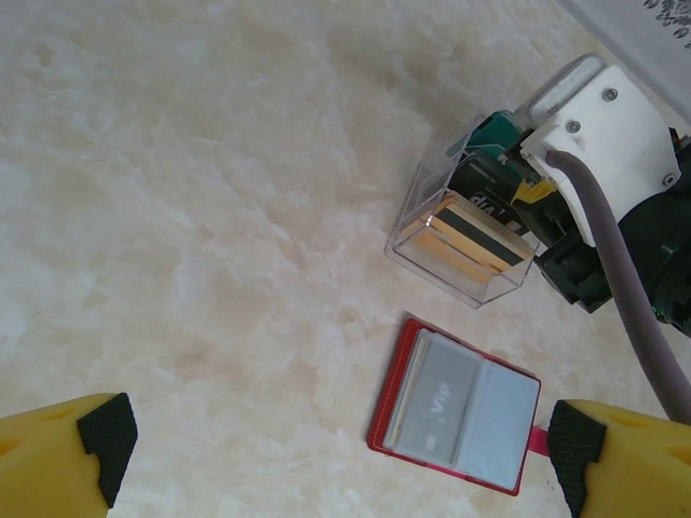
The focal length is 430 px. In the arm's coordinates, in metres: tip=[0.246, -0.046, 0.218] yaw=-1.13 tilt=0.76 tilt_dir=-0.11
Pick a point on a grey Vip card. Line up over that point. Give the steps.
Grey Vip card: at (437, 394)
Going straight down, the gripper lands at: (199, 363)
Error right in the picture ≈ 0.184 m
Error up in the picture ≈ -0.028 m
Picture right, in the arm's axes = (cos(yaw), sin(yaw)) = (cos(-1.13), sin(-1.13)) = (0.427, -0.904)
Picture up, in the arm's axes = (-sin(yaw), cos(yaw)) = (0.904, 0.427)
Move = error right × picture right + error up × picture up = 0.184 × (0.427, -0.904) + (-0.028) × (0.904, 0.427) = (0.053, -0.178) m
Goal = tip + move = (0.246, -0.046) + (0.053, -0.178) = (0.299, -0.224) m
Distance to move = √(0.053² + (-0.178)²) = 0.186 m
Lined up before the move (within 0.02 m)? 0.186 ≥ 0.02, so no
